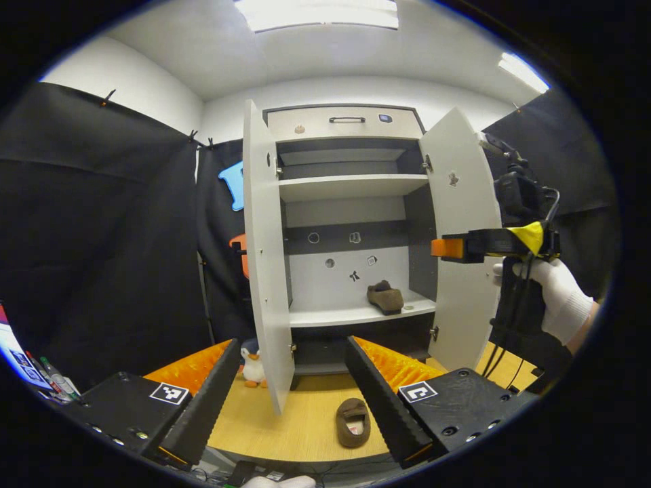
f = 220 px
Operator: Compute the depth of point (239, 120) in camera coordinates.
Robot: About 148.4cm from the camera.
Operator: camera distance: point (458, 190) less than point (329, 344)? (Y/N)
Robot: Y.
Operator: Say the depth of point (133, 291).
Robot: Looks like 61.5cm.
